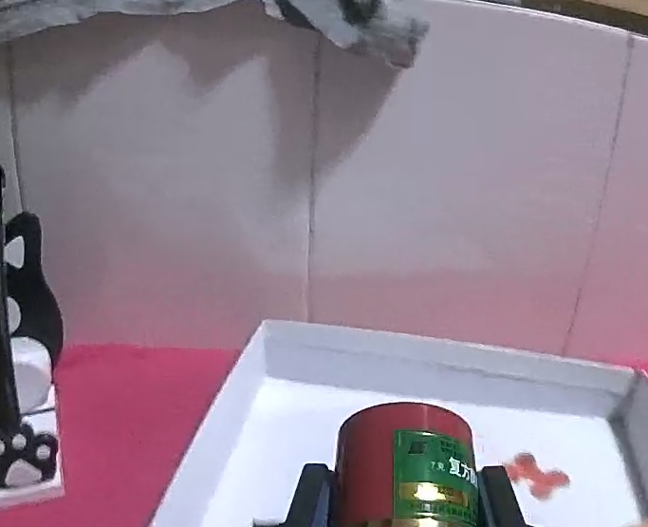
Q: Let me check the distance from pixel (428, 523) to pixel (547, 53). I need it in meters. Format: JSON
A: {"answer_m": 0.319}
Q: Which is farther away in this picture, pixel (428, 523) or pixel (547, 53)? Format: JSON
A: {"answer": "pixel (547, 53)"}
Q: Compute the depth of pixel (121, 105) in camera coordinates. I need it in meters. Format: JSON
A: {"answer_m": 0.334}
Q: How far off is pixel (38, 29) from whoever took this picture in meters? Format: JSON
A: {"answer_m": 0.300}
